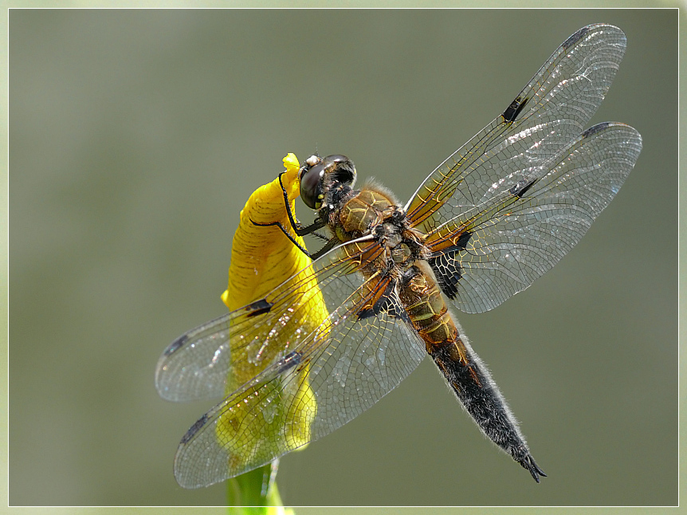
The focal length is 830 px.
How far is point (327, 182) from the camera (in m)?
0.09
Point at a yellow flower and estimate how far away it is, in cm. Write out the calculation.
Pixel: (251, 285)
Endpoints: (268, 448), (289, 154)
Apparent span = sqrt((289 - 268)^2 + (448 - 154)^2) = 295 px
Real span: about 3.1 cm
Depth = focal length * real span / apparent span = 830 * 3.1 / 295 = 8.7 cm
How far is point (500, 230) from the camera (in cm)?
9.7
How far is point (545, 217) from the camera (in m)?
0.10
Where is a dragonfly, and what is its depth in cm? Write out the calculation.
Pixel: (406, 275)
Endpoints: (175, 466), (622, 56)
Apparent span = sqrt((622 - 175)^2 + (466 - 56)^2) = 607 px
Real span: about 6.9 cm
Depth = focal length * real span / apparent span = 830 * 6.9 / 607 = 9.4 cm
